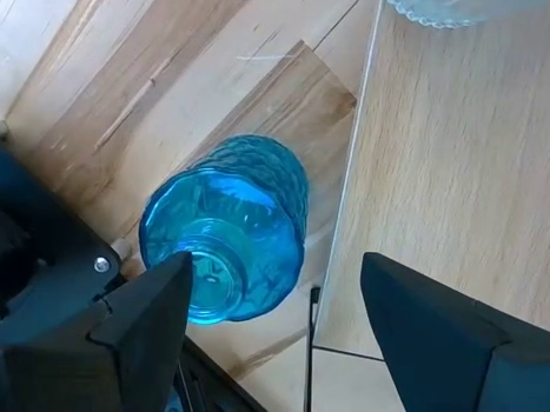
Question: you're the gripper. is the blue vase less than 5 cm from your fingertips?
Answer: Yes

